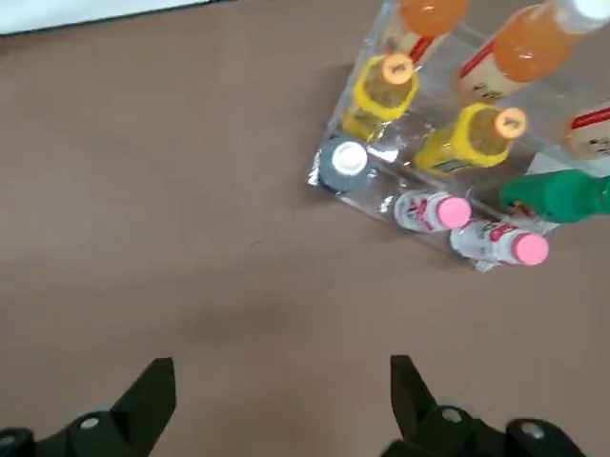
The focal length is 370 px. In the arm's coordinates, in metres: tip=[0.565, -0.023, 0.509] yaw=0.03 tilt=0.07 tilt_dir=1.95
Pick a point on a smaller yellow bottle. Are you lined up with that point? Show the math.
Smaller yellow bottle: at (483, 132)
Spot straight below the gripper: (309, 247)
Error right in the image ≈ 0.180 m
Error up in the image ≈ 0.141 m
Image right, in the arm's axes = (cos(yaw), sin(yaw)) = (cos(0.03), sin(0.03)) = (1.000, 0.030)
Image up, in the arm's axes = (-sin(yaw), cos(yaw)) = (-0.030, 1.000)
Move = error right · image right + error up · image up = 0.180 · (1.000, 0.030) + 0.141 · (-0.030, 1.000) = (0.176, 0.146) m
Goal = tip + move = (0.565, -0.023) + (0.176, 0.146) = (0.741, 0.123) m
Distance to move = √(0.176² + 0.146²) = 0.229 m
Lined up (within 0.02 m)? 0.229 ≥ 0.02, so no
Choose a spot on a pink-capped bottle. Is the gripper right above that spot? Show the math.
Pink-capped bottle: at (420, 209)
Spot straight below the gripper: (309, 247)
Error right in the image ≈ 0.157 m
Error up in the image ≈ 0.064 m
Image right, in the arm's axes = (cos(yaw), sin(yaw)) = (cos(0.03), sin(0.03)) = (1.000, 0.030)
Image up, in the arm's axes = (-sin(yaw), cos(yaw)) = (-0.030, 1.000)
Move = error right · image right + error up · image up = 0.157 · (1.000, 0.030) + 0.064 · (-0.030, 1.000) = (0.155, 0.069) m
Goal = tip + move = (0.565, -0.023) + (0.155, 0.069) = (0.720, 0.046) m
Distance to move = √(0.155² + 0.069²) = 0.170 m
Lined up (within 0.02 m)? 0.170 ≥ 0.02, so no
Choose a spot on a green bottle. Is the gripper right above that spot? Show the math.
Green bottle: at (566, 195)
Spot straight below the gripper: (309, 247)
Error right in the image ≈ 0.301 m
Error up in the image ≈ 0.080 m
Image right, in the arm's axes = (cos(yaw), sin(yaw)) = (cos(0.03), sin(0.03)) = (1.000, 0.030)
Image up, in the arm's axes = (-sin(yaw), cos(yaw)) = (-0.030, 1.000)
Move = error right · image right + error up · image up = 0.301 · (1.000, 0.030) + 0.080 · (-0.030, 1.000) = (0.299, 0.089) m
Goal = tip + move = (0.565, -0.023) + (0.299, 0.089) = (0.864, 0.066) m
Distance to move = √(0.299² + 0.089²) = 0.312 m
Lined up (within 0.02 m)? 0.312 ≥ 0.02, so no
